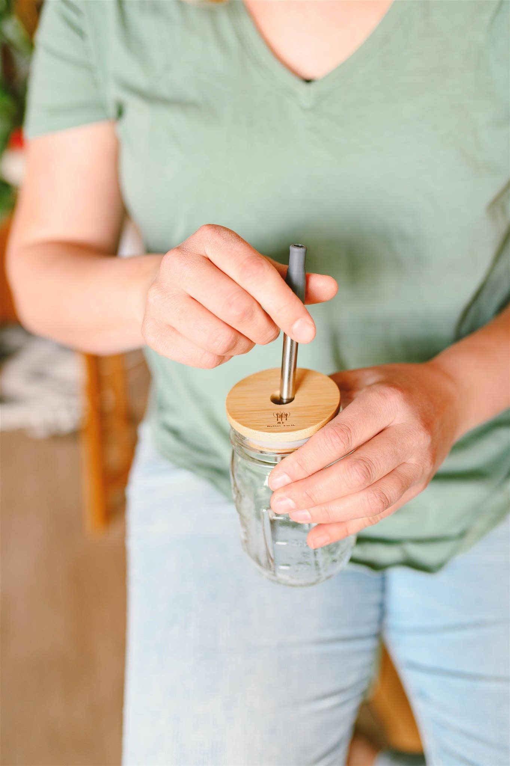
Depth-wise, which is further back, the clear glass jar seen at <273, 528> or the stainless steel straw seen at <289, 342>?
clear glass jar
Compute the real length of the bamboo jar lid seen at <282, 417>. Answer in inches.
2.7
